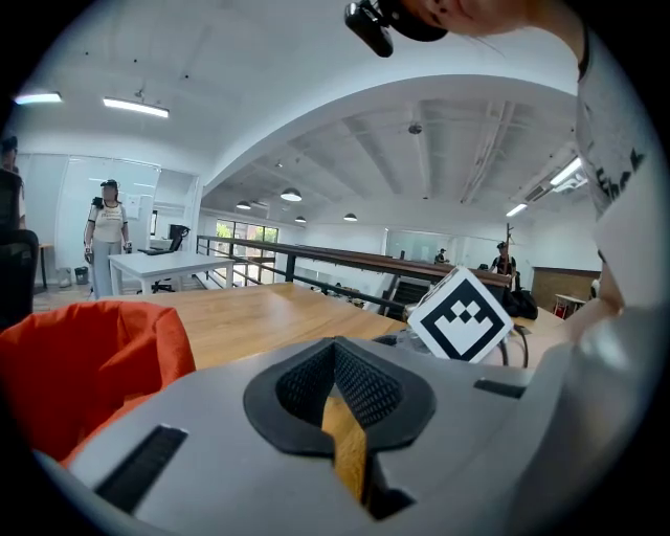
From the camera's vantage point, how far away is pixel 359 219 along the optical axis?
637.8cm

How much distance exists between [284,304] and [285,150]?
4.21 metres

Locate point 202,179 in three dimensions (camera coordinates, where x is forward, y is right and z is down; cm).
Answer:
(262.7, -286.4, -181.5)

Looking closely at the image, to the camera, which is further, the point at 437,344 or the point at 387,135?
the point at 387,135

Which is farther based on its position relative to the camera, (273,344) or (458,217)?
(458,217)

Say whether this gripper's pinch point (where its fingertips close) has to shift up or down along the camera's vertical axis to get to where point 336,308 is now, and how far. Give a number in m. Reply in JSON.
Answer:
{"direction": "down", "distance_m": 0.149}

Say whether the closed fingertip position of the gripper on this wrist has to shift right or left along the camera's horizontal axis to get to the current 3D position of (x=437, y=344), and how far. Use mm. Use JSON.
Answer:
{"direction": "right", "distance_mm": 73}

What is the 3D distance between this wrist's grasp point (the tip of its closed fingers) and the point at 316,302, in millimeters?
633

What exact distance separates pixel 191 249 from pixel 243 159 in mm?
2430

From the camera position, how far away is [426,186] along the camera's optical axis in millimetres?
4477

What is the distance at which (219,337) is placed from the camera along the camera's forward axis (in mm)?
339

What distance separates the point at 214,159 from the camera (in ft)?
8.51

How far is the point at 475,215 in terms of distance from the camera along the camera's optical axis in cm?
436.5

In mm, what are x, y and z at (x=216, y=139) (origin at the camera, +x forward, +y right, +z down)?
(2524, -2653, -2779)

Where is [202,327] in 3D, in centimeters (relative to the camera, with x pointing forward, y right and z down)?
(36.1, -37.9, 18.9)

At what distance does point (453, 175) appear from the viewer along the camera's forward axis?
3.51 meters

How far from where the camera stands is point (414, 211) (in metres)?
5.48

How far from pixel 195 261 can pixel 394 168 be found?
481.8 cm

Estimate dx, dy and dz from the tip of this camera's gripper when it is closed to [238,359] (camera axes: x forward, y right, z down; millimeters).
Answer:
(176, -219, 163)

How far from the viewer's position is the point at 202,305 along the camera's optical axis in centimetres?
48.1

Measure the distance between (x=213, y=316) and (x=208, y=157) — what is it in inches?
159.74

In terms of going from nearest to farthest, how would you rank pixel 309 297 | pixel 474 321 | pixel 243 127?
pixel 474 321
pixel 309 297
pixel 243 127

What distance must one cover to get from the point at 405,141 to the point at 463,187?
286.8 centimetres

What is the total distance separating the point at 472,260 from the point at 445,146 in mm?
4049

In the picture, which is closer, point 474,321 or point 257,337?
point 474,321

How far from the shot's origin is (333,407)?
0.695ft

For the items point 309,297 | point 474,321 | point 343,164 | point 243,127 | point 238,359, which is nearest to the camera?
point 474,321
